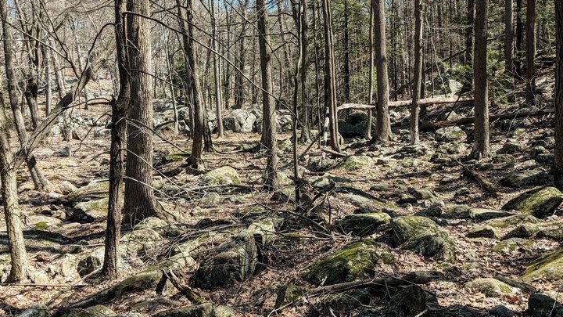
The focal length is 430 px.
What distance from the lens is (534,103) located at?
49.9 ft

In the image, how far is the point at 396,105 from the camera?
18.4 m

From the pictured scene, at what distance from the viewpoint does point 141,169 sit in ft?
27.6

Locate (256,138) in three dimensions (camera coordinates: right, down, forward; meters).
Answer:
(-1.31, -1.04, 23.15)

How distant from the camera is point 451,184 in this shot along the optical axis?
10338mm

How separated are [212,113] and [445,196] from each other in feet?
72.7

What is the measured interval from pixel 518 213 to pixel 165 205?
7.02 metres

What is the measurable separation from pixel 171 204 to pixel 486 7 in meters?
9.28

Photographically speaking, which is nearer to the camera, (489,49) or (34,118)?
(34,118)

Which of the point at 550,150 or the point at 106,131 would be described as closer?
the point at 550,150

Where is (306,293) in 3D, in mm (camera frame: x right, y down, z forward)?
(280, 1477, 4779)

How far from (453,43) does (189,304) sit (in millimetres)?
30749

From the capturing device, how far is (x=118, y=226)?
18.5ft

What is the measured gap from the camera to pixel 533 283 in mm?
4582

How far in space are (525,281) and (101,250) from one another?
5919mm

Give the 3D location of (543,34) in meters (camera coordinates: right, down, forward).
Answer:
(16.77, -7.97, 27.51)

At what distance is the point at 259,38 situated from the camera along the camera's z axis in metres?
10.4

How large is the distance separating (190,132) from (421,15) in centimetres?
1406

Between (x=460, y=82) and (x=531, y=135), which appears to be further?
(x=460, y=82)

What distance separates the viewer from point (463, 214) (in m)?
7.54

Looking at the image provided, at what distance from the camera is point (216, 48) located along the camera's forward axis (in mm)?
31602

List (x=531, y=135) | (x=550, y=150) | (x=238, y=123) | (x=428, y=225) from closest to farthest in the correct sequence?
(x=428, y=225), (x=550, y=150), (x=531, y=135), (x=238, y=123)

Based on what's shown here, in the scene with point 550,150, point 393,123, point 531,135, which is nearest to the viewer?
point 550,150
